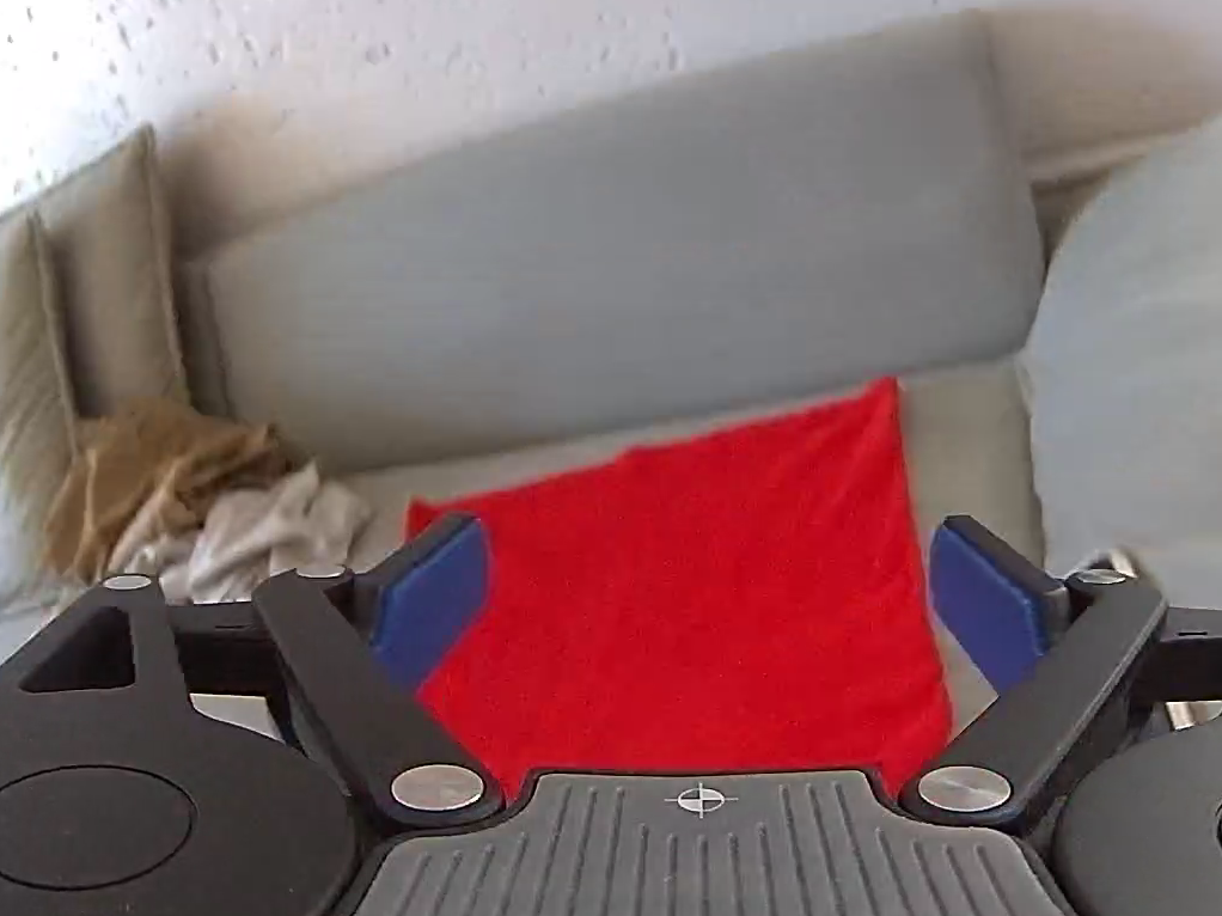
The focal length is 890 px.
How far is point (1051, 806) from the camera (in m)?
0.059
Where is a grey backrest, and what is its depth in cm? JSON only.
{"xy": [813, 218], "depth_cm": 69.8}
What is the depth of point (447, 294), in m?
0.824
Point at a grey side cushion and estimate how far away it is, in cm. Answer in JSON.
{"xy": [109, 233], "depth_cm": 88.0}
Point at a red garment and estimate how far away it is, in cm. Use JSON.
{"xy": [714, 600], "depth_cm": 54.9}
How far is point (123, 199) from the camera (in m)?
0.884
